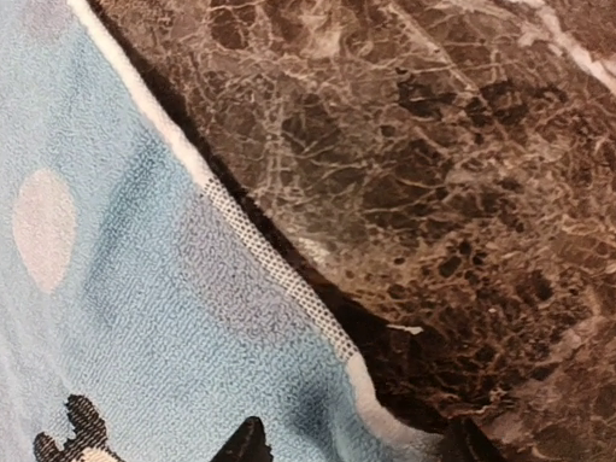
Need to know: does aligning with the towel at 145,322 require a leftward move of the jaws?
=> Yes.
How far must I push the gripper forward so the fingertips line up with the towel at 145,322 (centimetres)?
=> 2.4 centimetres forward.
